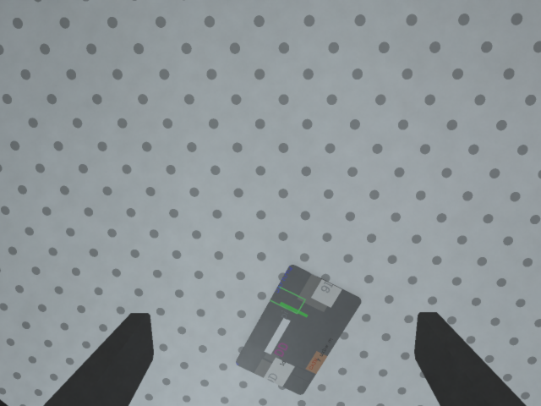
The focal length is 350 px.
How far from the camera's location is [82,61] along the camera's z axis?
8.23 inches

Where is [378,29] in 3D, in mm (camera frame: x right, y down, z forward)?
(60, -96, 191)

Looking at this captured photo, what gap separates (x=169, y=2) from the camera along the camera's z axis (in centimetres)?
19.8

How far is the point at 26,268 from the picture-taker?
244 mm

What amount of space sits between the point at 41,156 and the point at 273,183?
14.7 centimetres

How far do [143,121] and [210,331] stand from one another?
0.146 meters

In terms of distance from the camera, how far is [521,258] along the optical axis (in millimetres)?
213

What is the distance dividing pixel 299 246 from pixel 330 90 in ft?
0.320

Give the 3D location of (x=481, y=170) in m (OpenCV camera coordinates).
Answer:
(0.126, -0.019, 0.203)

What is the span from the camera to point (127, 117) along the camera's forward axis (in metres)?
0.214

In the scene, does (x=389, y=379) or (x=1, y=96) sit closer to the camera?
(x=1, y=96)

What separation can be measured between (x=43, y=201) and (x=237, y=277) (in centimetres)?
13.4

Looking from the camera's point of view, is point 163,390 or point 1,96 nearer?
point 1,96

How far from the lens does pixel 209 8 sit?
19.7cm

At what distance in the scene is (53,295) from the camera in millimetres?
247

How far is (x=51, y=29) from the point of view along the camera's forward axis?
0.677 feet
